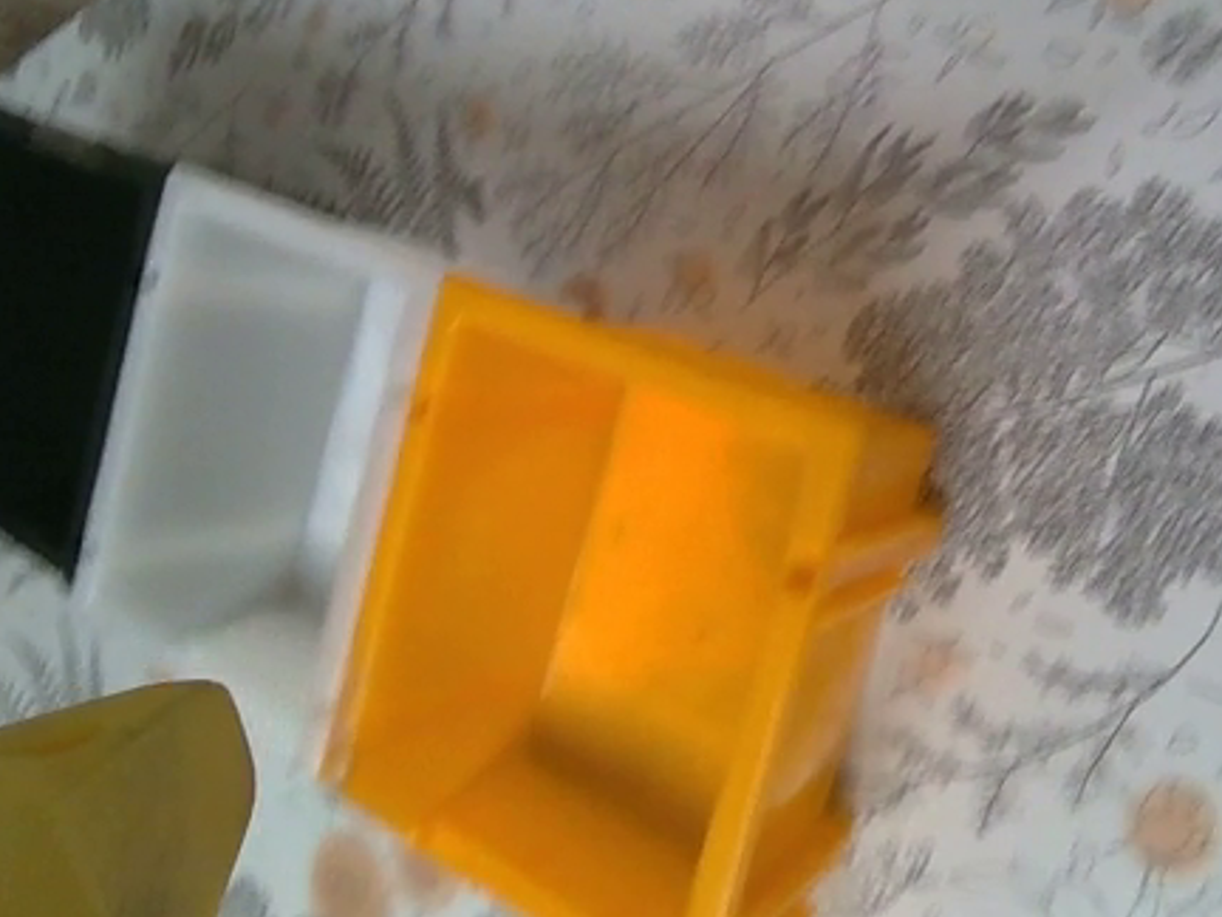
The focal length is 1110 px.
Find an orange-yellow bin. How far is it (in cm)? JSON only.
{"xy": [652, 544], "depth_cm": 33.2}
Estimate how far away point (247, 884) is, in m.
0.42
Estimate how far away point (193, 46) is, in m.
0.46
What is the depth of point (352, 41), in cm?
41.3
